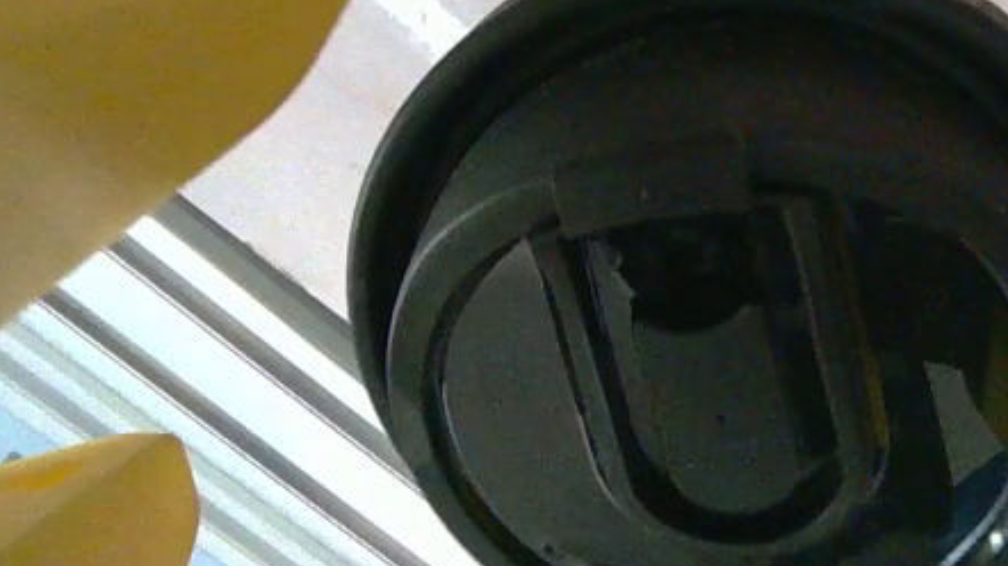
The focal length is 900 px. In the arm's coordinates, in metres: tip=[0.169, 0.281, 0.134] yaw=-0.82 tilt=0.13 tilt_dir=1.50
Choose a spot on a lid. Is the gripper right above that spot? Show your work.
Lid: pixel (744, 297)
Going straight down, the gripper lands at: (638, 480)
Error right in the picture ≈ 0.009 m
Error up in the picture ≈ 0.026 m
Picture right, in the arm's axes = (cos(yaw), sin(yaw)) = (cos(-0.82), sin(-0.82)) = (0.682, -0.731)
Picture up, in the arm's axes = (-sin(yaw), cos(yaw)) = (0.731, 0.682)
Move = error right * picture right + error up * picture up = 0.009 * (0.682, -0.731) + 0.026 * (0.731, 0.682) = (0.025, 0.011) m
Target = tip + move = (0.169, 0.281) + (0.025, 0.011) = (0.194, 0.292) m
Distance to move = sqrt(0.025^2 + 0.011^2) = 0.027 m
Lined up (within 0.02 m)? 0.027 >= 0.02, so no
